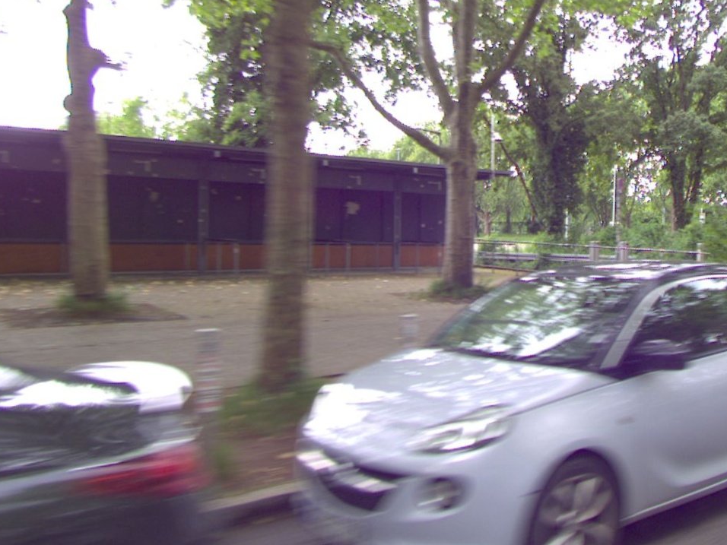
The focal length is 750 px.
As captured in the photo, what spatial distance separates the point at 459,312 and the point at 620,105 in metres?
30.5

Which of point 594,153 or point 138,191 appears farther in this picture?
point 594,153

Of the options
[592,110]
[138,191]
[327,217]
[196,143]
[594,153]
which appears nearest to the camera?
[138,191]

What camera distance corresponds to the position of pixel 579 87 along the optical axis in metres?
34.4

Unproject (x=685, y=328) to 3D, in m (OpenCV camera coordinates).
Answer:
(2.03, 0.35, 4.54)

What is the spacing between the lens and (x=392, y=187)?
23.2 metres

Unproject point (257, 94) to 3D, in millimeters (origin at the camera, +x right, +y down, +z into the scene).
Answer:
(-3945, -6542, 29440)

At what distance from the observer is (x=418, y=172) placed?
2484 cm

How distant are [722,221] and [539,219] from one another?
28.3m

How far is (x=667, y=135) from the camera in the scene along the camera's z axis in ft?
108

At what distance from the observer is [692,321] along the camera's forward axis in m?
4.57

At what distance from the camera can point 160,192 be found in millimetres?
21137

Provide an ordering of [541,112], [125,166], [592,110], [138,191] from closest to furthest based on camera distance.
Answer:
[125,166]
[138,191]
[592,110]
[541,112]

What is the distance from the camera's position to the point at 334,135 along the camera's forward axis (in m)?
31.1

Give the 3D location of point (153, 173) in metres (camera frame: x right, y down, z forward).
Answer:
(-5.09, -2.38, 19.57)

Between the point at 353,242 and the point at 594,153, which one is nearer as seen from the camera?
the point at 353,242

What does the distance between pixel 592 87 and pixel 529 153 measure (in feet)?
21.2

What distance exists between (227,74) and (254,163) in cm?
995

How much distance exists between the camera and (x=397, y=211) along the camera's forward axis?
2334 centimetres

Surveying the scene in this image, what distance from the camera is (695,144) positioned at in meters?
35.4

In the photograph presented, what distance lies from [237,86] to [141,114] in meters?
4.20

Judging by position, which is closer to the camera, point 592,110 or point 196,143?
point 196,143

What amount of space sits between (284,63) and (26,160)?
46.5 feet
